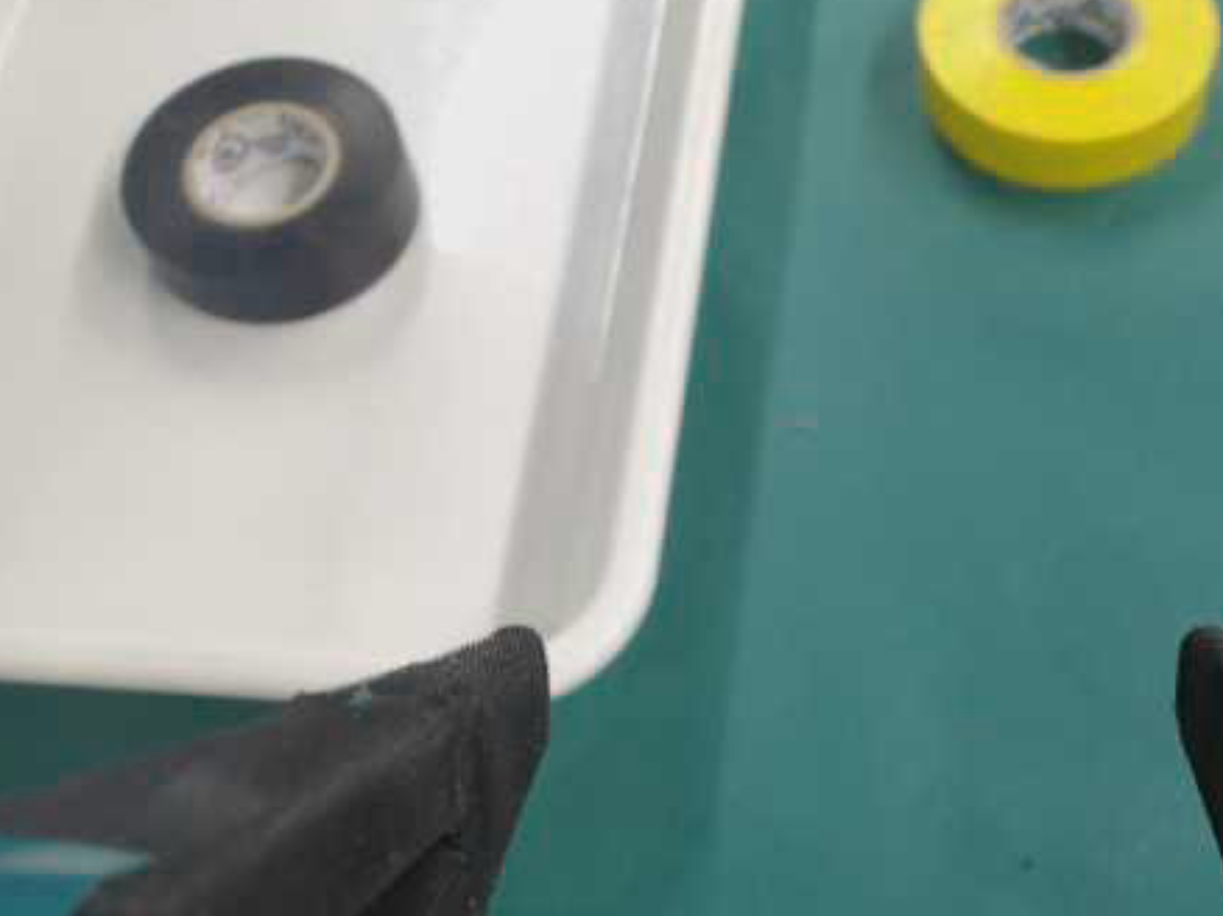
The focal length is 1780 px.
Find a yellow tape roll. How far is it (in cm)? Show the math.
Position in the image: (1070, 48)
Endpoints: (925, 62), (1216, 62)
Span in pixels = 1216 - 925 = 291 px
Physical span ≈ 7.2 cm
Depth = focal length · physical span / span in pixels = 1780 · 7.2 / 291 = 44.0 cm
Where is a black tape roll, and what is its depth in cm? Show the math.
Position in the image: (269, 185)
Endpoints: (140, 236), (400, 145)
Span in pixels = √((400 - 140)² + (236 - 145)²) = 275 px
Physical span ≈ 6.4 cm
Depth = focal length · physical span / span in pixels = 1780 · 6.4 / 275 = 41.4 cm
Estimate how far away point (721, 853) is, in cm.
37.1
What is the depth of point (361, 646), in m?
0.392
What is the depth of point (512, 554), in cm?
40.1
